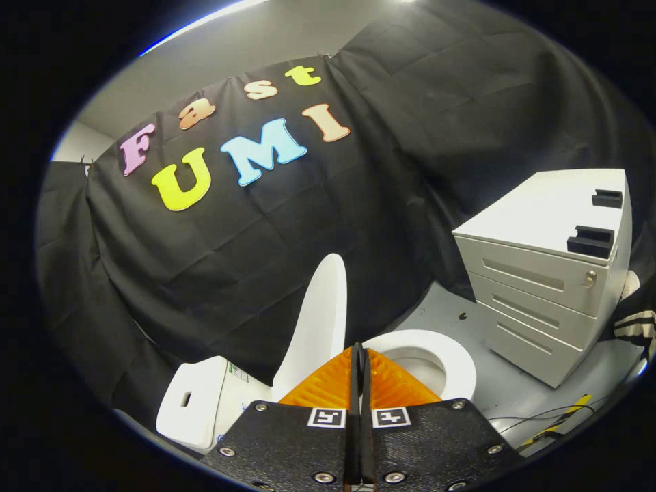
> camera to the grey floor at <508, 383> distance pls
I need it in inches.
15.6
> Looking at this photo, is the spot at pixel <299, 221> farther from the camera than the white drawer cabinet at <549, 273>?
Yes
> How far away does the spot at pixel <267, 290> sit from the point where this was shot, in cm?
95.4
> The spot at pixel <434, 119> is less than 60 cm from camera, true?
No
